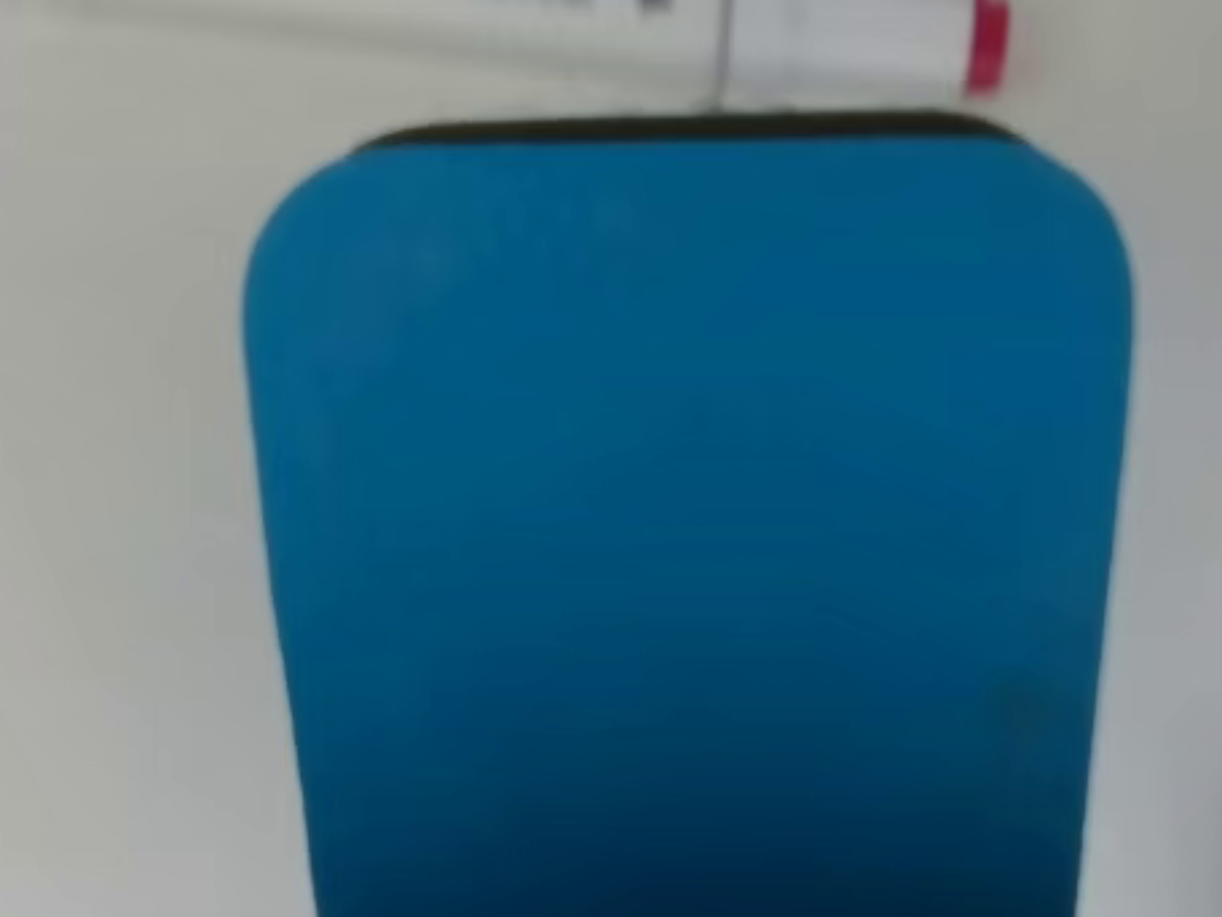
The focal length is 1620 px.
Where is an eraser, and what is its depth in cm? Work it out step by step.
Location: (684, 666)
Edges: (290, 703), (1094, 703)
Span in pixels = 1094 - 290 = 804 px
Real span ≈ 5.6 cm
Depth = focal length × real span / span in pixels = 1620 × 5.6 / 804 = 11.3 cm
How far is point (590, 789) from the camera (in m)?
0.11
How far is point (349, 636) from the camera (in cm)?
11.1
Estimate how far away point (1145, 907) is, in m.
0.24
